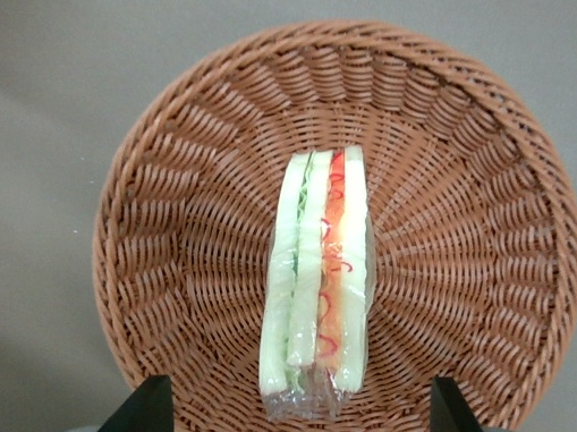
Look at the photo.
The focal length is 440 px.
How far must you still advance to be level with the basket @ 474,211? 141 mm or so.
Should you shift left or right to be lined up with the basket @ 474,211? Pretty sure it's right.
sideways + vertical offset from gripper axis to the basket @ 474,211 Shift 105 mm to the right and 51 mm up.
